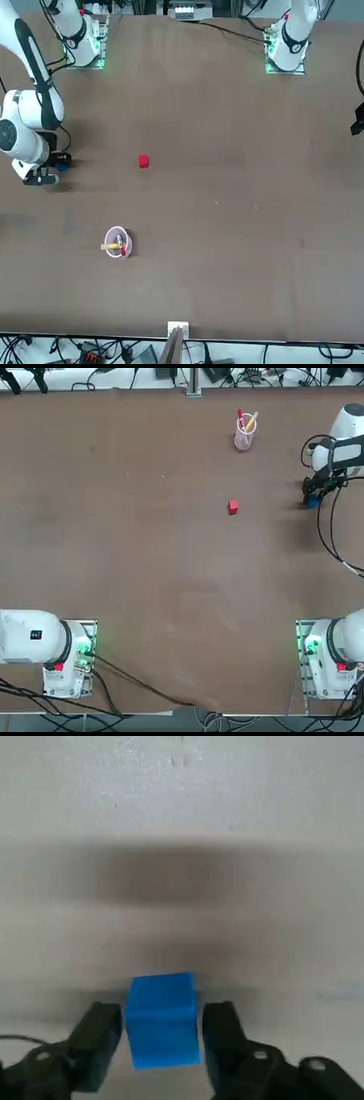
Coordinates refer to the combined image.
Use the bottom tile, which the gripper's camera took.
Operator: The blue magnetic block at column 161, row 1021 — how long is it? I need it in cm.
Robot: 4.6
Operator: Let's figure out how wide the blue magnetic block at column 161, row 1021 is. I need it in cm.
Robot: 3.3
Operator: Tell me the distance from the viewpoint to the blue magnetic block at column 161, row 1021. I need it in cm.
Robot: 13.4
